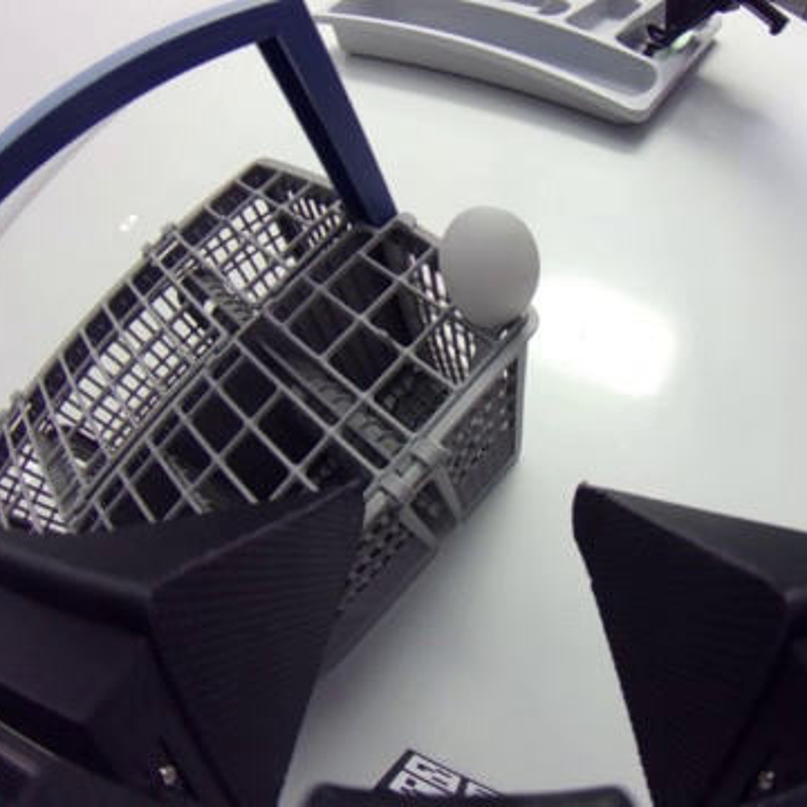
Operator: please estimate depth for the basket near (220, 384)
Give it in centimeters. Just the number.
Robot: 14.8
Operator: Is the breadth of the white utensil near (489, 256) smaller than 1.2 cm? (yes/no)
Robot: No.
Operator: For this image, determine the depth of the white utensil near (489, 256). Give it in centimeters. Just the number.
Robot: 12.8
